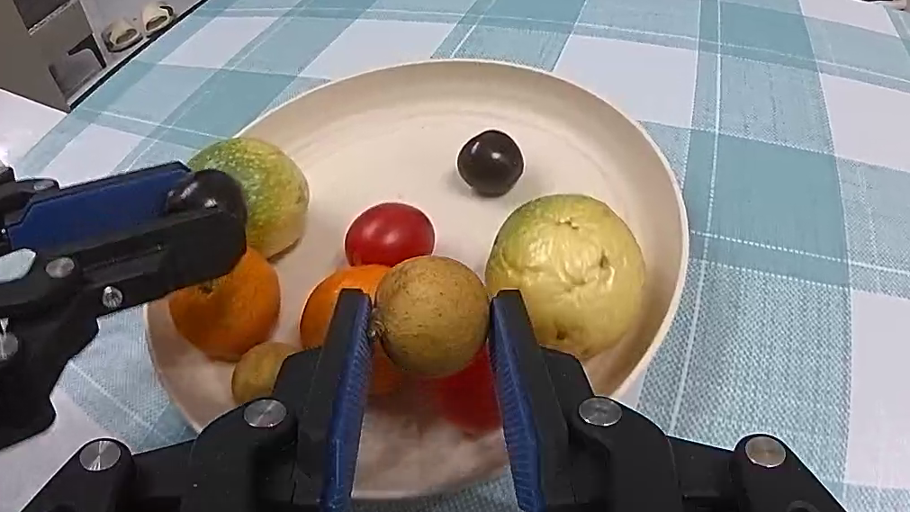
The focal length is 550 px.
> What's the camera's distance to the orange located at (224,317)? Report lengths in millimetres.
170 millimetres or so.
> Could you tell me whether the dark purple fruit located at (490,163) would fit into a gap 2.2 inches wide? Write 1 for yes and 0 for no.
1
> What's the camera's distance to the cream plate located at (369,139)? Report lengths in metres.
0.269 metres.
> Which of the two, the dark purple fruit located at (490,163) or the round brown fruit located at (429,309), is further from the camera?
The dark purple fruit, it's more distant.
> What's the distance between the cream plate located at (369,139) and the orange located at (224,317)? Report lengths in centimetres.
Just about 12.5 centimetres.
